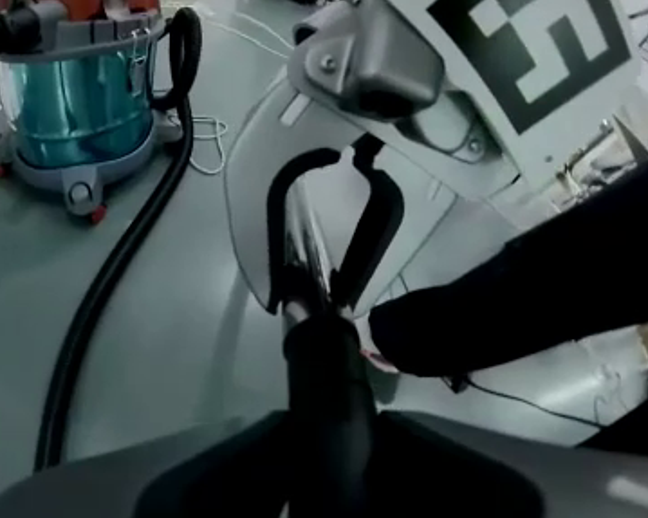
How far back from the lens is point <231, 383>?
The camera is 0.435 metres from point <231, 383>.

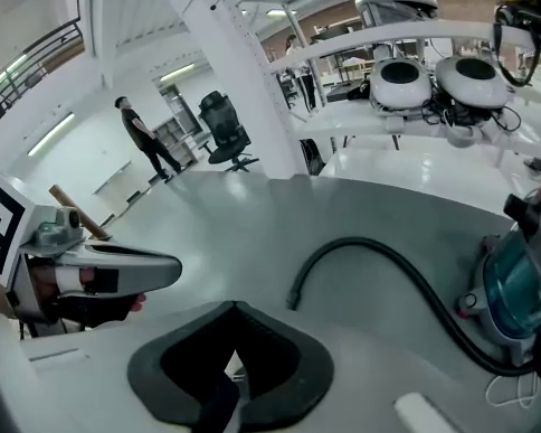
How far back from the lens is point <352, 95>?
The camera is 1.068 metres from point <352, 95>.

